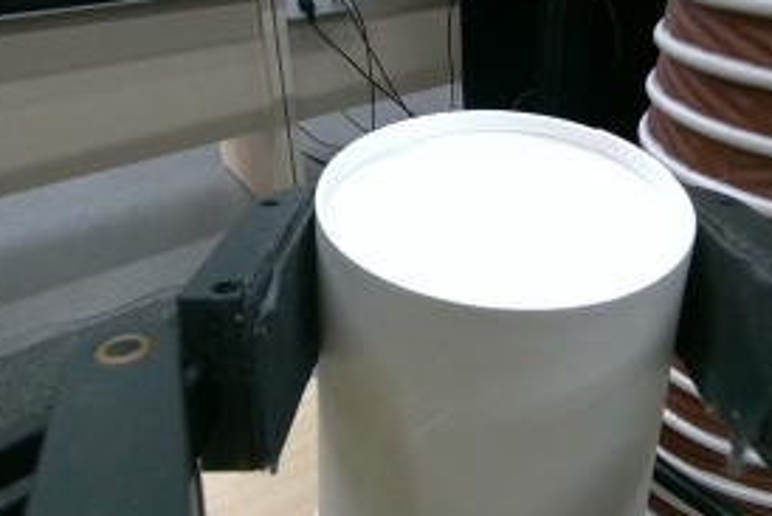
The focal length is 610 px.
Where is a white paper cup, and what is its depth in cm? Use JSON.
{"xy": [505, 224], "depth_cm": 8.7}
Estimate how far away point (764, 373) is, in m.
0.074
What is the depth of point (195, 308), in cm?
6.9
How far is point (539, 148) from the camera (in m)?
0.112
